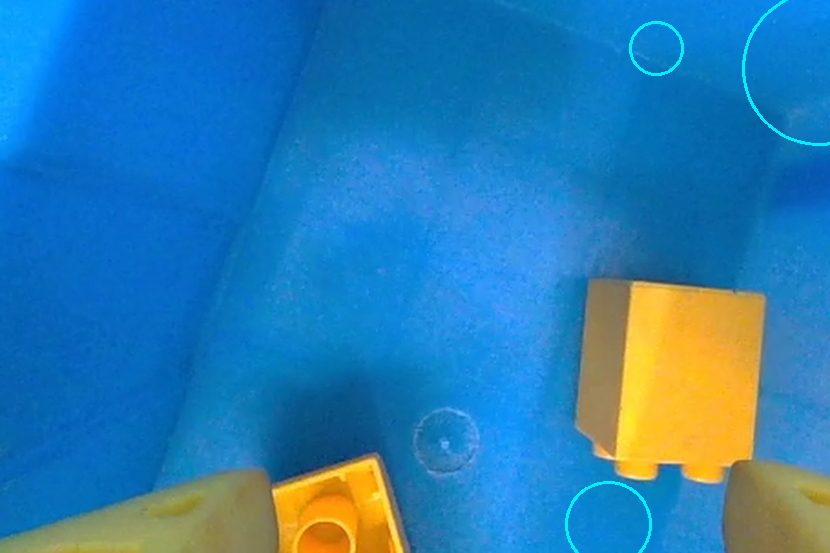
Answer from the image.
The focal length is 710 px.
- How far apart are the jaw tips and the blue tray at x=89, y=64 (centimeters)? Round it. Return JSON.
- {"answer_cm": 7}
